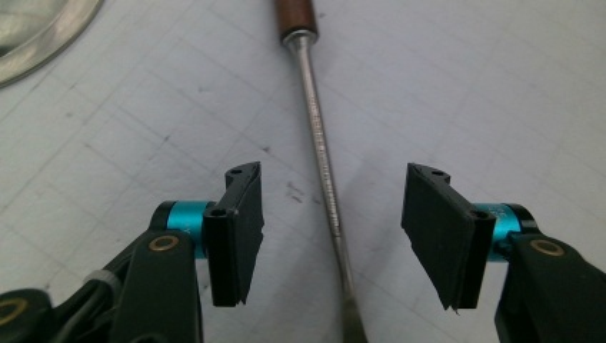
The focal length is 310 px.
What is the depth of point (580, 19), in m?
0.159
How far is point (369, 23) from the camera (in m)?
0.147
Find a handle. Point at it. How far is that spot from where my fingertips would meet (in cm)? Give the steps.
Where the fingertips would meet: at (329, 192), depth ~ 11.4 cm
Handle: at (290, 22), depth ~ 12.6 cm
Ahead = object depth - fingertip depth = 12.6 - 11.4 = 1.2 cm
Right of the fingertips ~ -1.5 cm
Down from the fingertips ~ -6.8 cm
Total distance = sqrt(ahead**2 + right**2 + down**2) = sqrt(1.2**2 + (-1.5)**2 + (-6.8)**2) = 7.1 cm
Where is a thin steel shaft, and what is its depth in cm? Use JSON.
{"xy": [299, 40], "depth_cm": 12.9}
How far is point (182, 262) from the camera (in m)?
0.062
